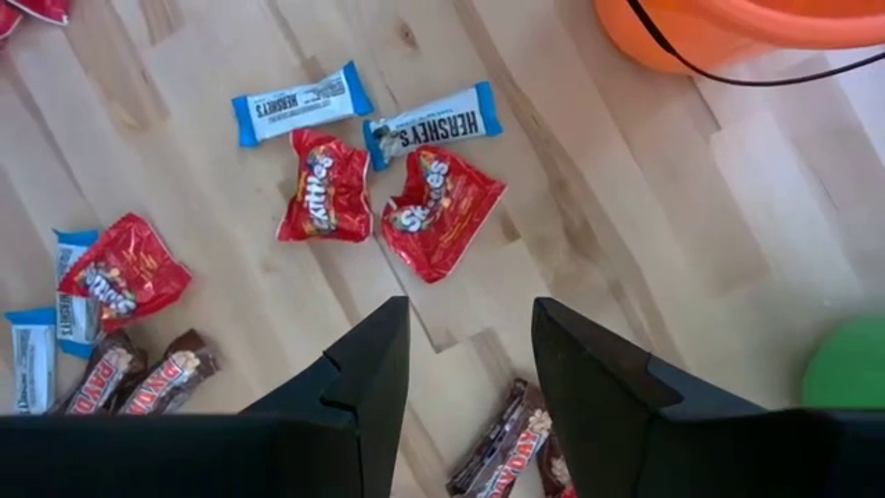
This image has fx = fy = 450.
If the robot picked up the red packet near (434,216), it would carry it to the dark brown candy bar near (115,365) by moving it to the left in the frame.
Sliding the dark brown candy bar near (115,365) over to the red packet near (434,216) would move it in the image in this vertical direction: up.
